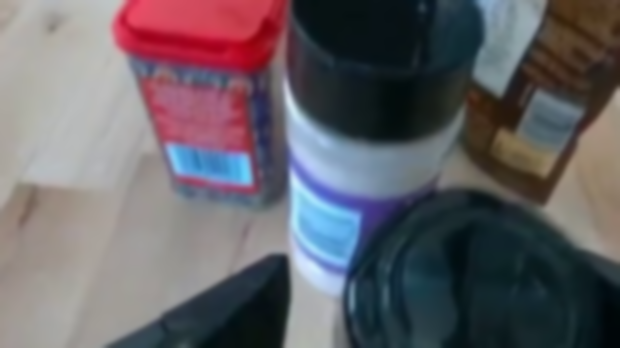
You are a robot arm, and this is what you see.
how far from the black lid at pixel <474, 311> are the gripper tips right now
2.6 centimeters.
